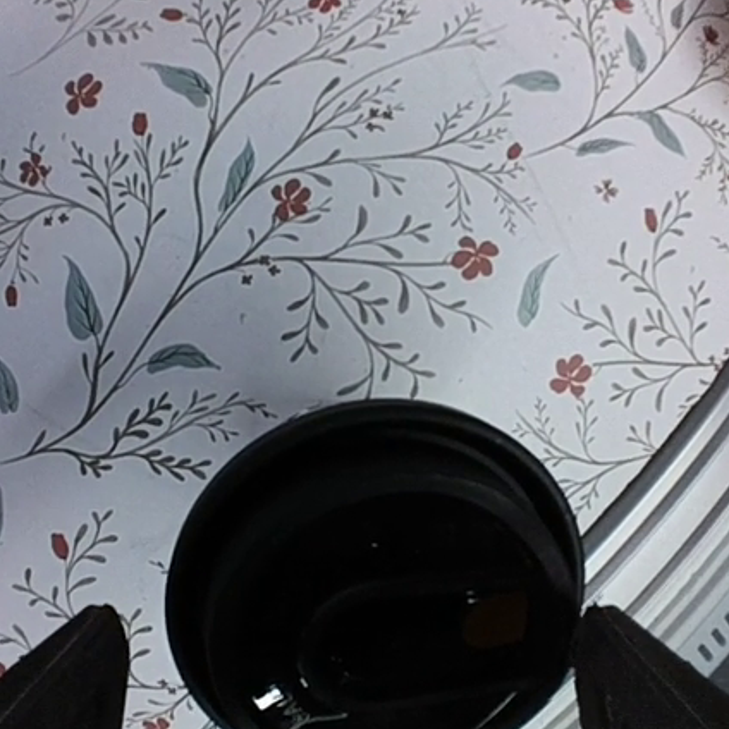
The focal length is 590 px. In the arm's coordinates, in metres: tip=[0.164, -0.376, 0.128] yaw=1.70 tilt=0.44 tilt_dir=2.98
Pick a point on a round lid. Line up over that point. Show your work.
Round lid: at (375, 583)
Spot straight below the gripper: (349, 635)
Error right in the picture ≈ 0.004 m
Error up in the picture ≈ 0.011 m
Picture right, in the arm's axes = (cos(yaw), sin(yaw)) = (cos(1.70), sin(1.70)) = (-0.129, 0.992)
Picture up, in the arm's axes = (-sin(yaw), cos(yaw)) = (-0.992, -0.129)
Move = error right × picture right + error up × picture up = 0.004 × (-0.129, 0.992) + 0.011 × (-0.992, -0.129) = (-0.011, 0.003) m
Target = tip + move = (0.164, -0.376) + (-0.011, 0.003) = (0.153, -0.373) m
Distance to move = √((-0.011)² + 0.003²) = 0.011 m
Lined up before the move (within 0.02 m)? 0.011 < 0.02, so yes
